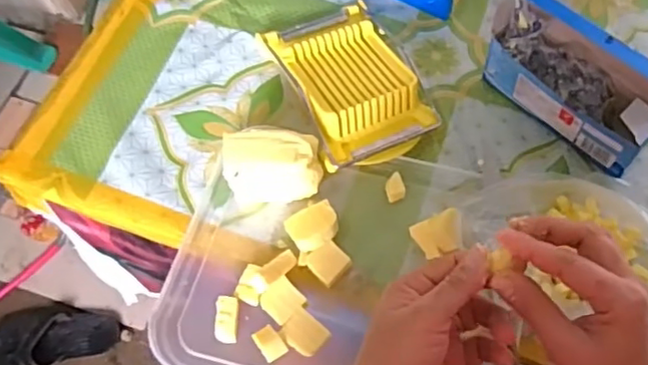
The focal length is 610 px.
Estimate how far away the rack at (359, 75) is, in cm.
61.9
